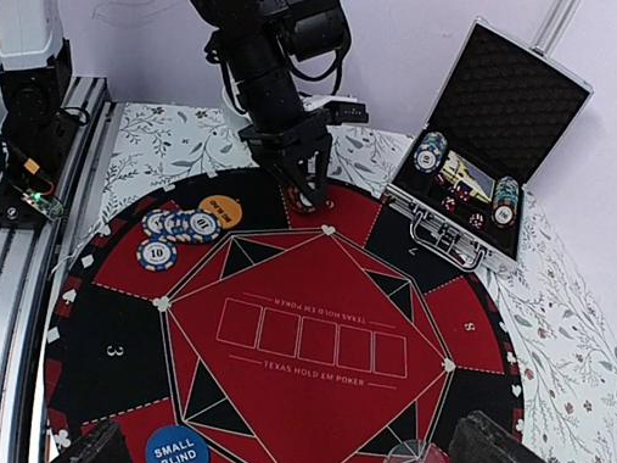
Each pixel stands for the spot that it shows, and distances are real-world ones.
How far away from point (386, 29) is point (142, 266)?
1.672ft

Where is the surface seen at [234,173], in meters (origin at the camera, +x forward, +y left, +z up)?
(0.499, 0.091, 0.071)

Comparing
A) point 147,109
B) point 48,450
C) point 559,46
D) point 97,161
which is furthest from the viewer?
point 559,46

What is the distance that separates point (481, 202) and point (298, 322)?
0.35 meters

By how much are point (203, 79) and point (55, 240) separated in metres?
0.36

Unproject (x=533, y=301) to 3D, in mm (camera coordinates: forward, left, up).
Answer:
(505, -308, -95)

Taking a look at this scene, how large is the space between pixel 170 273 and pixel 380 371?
0.721 ft

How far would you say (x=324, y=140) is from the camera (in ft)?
1.39

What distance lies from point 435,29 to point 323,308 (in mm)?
498

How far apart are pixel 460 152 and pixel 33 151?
60.3cm

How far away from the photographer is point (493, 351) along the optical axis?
1.398 ft

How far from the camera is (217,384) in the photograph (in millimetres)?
322

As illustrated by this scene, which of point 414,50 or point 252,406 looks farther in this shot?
point 414,50

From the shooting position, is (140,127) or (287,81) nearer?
(287,81)

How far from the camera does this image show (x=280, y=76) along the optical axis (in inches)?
15.26

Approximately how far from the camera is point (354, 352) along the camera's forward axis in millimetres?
380

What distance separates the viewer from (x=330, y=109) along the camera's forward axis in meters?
0.46

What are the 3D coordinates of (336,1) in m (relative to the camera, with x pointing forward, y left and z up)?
(0.356, -0.029, 0.220)

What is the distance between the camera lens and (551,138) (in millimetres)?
557

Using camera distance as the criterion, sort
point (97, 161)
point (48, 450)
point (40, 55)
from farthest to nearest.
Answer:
point (97, 161)
point (40, 55)
point (48, 450)

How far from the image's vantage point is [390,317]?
420mm

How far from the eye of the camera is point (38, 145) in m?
0.37

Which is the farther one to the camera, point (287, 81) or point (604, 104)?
point (604, 104)
